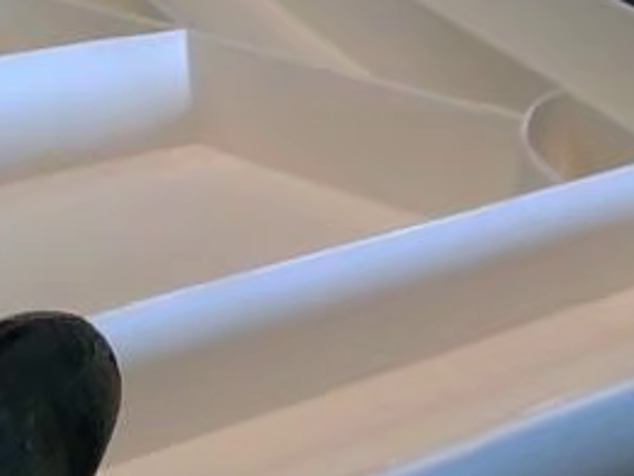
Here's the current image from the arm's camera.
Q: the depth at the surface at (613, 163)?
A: Approx. 21.3cm.
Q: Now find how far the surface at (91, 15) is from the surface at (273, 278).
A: Approx. 13.8cm.
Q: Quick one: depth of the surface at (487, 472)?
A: Approx. 12.5cm.
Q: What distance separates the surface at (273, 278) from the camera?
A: Approx. 15.8cm.
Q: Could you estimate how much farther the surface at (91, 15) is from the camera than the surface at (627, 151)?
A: Approx. 5.6cm.
